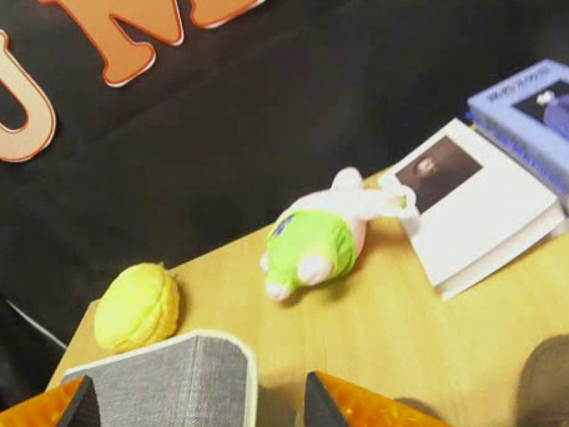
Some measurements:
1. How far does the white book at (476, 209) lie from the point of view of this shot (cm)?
About 44.2 centimetres
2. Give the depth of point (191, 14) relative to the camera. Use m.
About 0.614 metres
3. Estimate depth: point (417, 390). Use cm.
About 34.4 centimetres
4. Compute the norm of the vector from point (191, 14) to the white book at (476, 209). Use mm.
About 562 millimetres
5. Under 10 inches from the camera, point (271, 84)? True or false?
False
